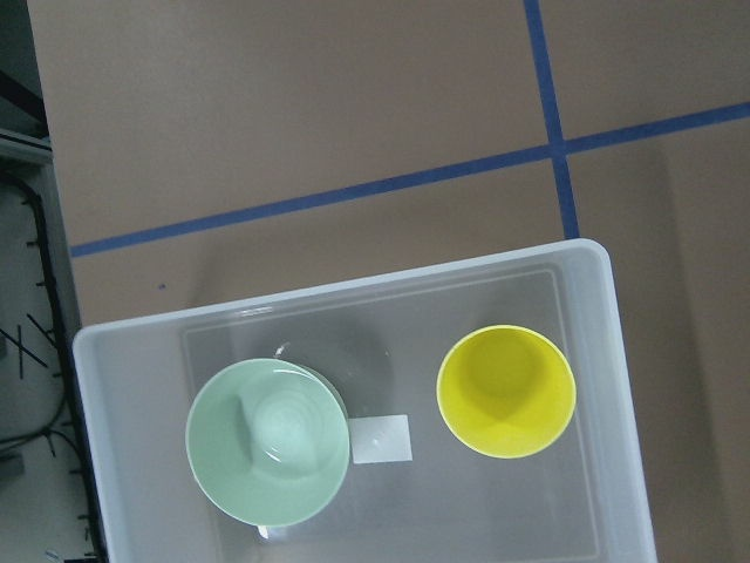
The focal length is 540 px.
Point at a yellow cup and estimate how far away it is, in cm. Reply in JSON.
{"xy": [506, 384], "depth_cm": 38.5}
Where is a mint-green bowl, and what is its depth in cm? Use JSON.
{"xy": [266, 431], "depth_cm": 42.3}
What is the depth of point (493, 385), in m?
0.387
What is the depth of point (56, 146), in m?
0.451
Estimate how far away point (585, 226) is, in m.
0.376
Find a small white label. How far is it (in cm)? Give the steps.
Location: (381, 440)
Opposite edges: (350, 441), (409, 437)
Span in pixels = √((409 − 350)² + (441 − 437)²) = 59 px
Actual span ≈ 4.4 cm
Depth = focal length × actual span ÷ span in pixels = 540 × 4.4 ÷ 59 = 40.3 cm
